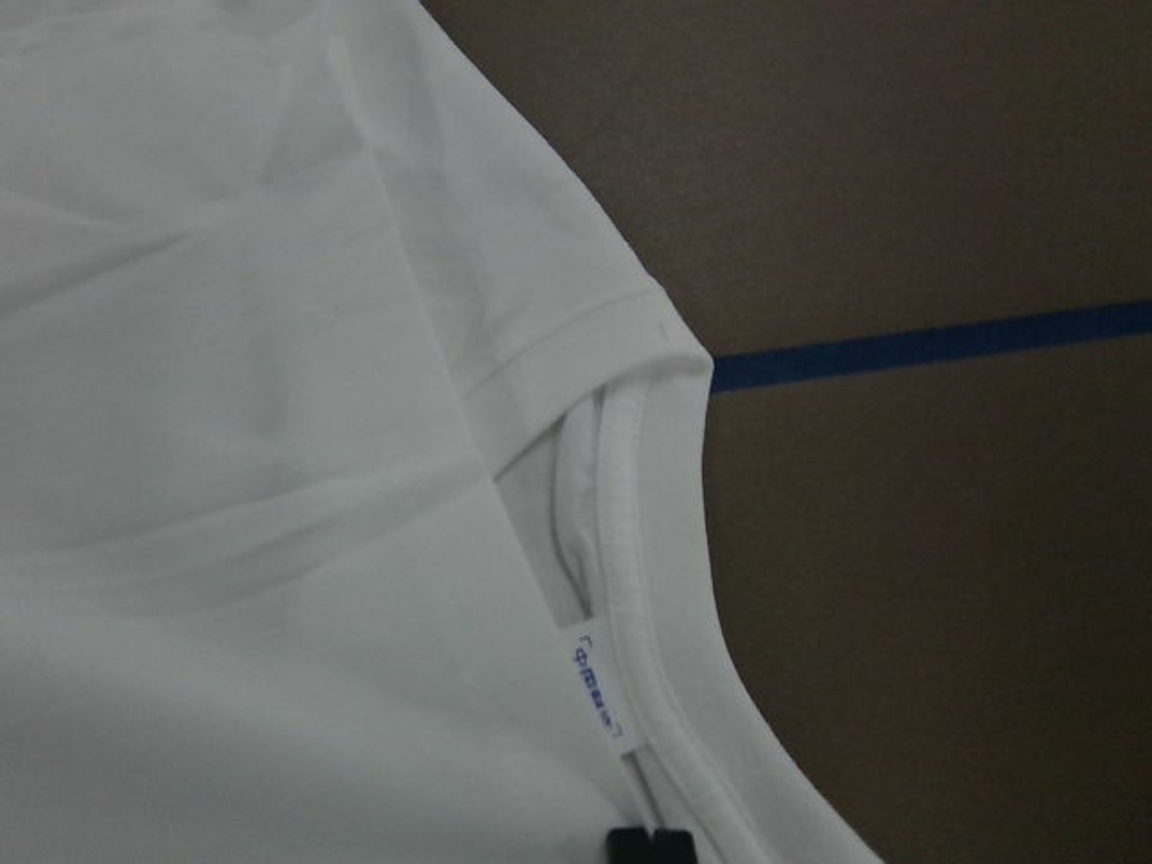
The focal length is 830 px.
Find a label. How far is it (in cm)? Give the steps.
Location: (589, 643)
Edges: (581, 623), (622, 754)
Span in the image = √((622 - 581)² + (754 - 623)²) = 137 px
Actual span ≈ 3.0 cm
Distance = focal length · actual span / span in the image = 830 · 3.0 / 137 = 18.2 cm
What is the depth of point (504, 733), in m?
0.185
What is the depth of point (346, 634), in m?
0.190
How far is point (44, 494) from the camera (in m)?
0.199
